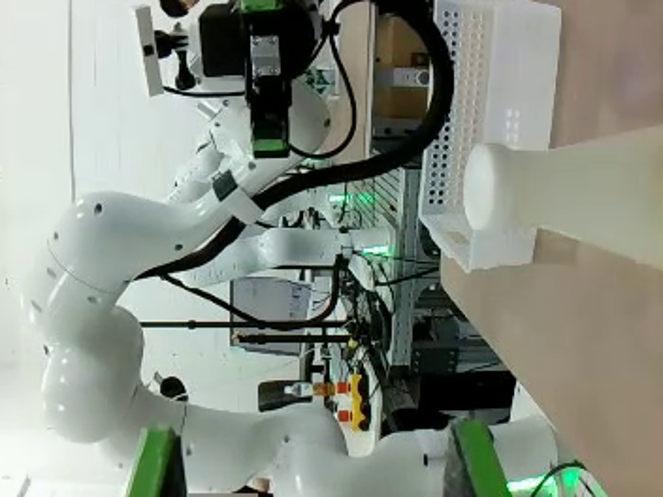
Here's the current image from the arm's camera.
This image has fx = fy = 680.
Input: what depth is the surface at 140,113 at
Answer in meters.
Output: 4.236
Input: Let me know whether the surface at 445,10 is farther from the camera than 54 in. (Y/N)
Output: N
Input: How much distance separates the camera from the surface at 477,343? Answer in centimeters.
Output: 221.6
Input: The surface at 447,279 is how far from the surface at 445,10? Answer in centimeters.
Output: 40.4
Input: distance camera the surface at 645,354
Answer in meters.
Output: 0.490
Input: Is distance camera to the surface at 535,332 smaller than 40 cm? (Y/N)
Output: N
